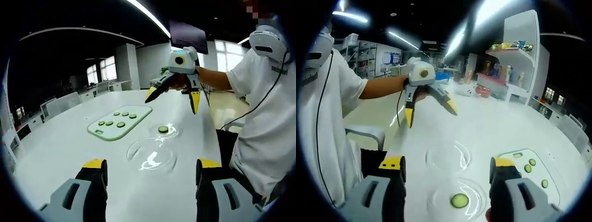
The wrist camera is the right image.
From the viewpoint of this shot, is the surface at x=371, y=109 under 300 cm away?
yes
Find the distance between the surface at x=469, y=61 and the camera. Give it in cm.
I'd say 586.0 cm.
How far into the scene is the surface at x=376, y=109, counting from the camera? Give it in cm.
The depth is 188.9 cm.
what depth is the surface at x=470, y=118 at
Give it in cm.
Looks like 41.2 cm.
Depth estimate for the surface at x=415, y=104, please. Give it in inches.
Depth: 18.1 in.
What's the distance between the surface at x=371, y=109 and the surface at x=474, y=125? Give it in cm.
I get 250.2 cm.
